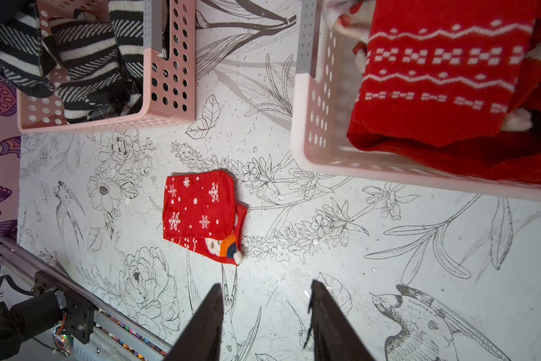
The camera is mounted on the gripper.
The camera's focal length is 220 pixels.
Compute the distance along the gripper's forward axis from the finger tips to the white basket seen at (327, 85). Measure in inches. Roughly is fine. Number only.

6

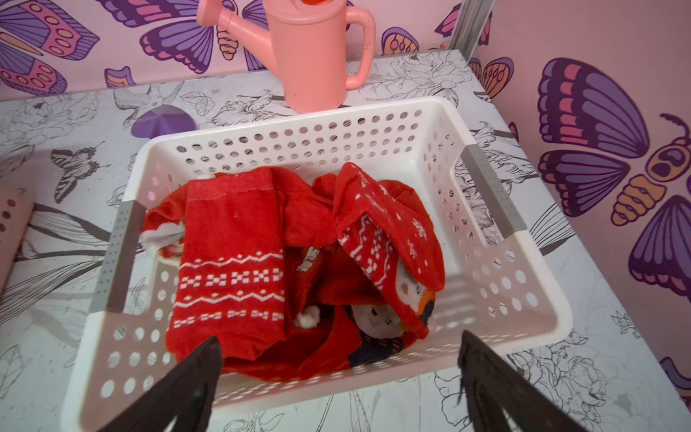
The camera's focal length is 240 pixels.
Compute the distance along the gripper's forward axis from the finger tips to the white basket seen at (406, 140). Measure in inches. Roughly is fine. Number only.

9

